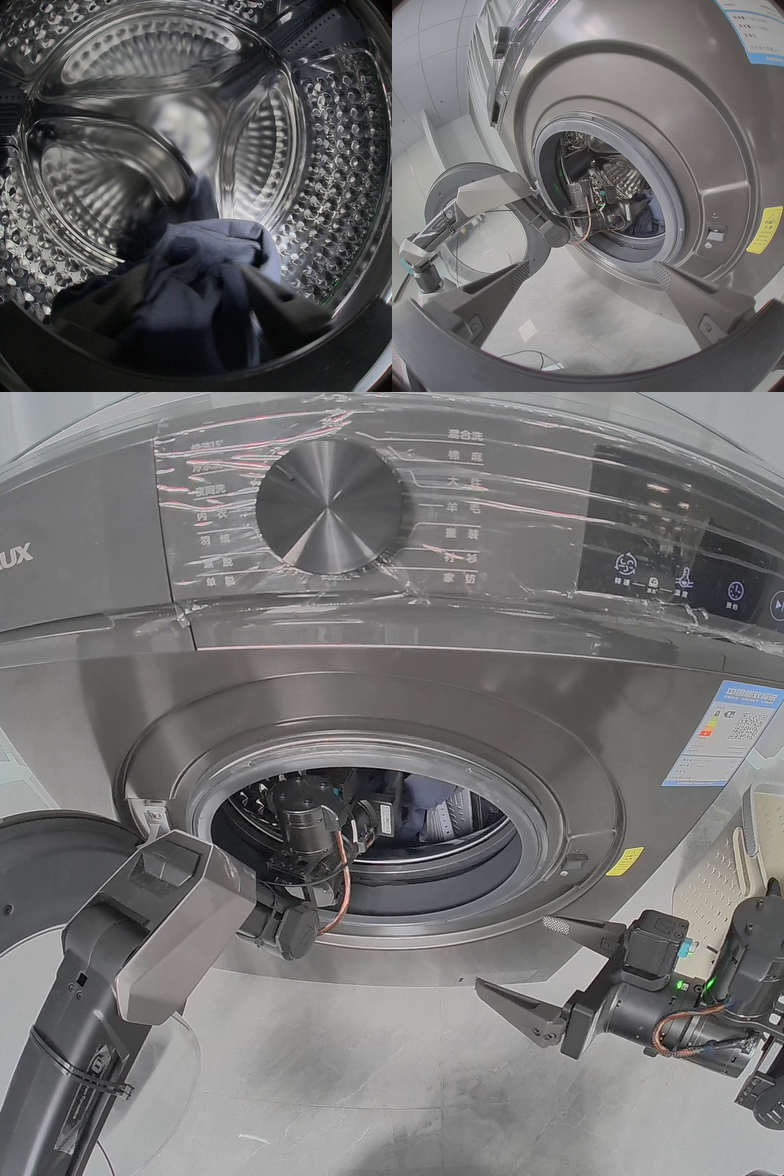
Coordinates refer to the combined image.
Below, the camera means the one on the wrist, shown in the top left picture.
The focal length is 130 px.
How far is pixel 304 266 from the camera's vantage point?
0.164 meters

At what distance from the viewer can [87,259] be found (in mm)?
159

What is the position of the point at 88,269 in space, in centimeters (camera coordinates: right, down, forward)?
(-16.1, 11.2, 15.0)

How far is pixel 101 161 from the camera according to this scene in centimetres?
14.7

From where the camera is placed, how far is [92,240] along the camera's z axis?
0.563 ft

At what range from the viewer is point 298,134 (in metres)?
0.225

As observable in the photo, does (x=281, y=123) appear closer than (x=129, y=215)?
No

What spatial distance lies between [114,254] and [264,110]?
1.197ft

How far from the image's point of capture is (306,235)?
0.188 meters

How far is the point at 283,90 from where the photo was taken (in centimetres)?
18.7

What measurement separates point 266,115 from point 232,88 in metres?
0.092

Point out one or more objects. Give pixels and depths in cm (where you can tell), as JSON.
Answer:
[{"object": "dark blue garment", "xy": [200, 301]}, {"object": "steel drum", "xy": [114, 173], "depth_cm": 15.6}]

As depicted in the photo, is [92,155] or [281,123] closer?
[92,155]

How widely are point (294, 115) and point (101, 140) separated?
13.50 inches

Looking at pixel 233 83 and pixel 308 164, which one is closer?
pixel 233 83

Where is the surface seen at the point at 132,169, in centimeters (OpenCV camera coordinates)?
(-8.2, -3.4, 16.1)

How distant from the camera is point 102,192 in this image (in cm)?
15.9

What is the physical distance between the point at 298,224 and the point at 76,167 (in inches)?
14.62
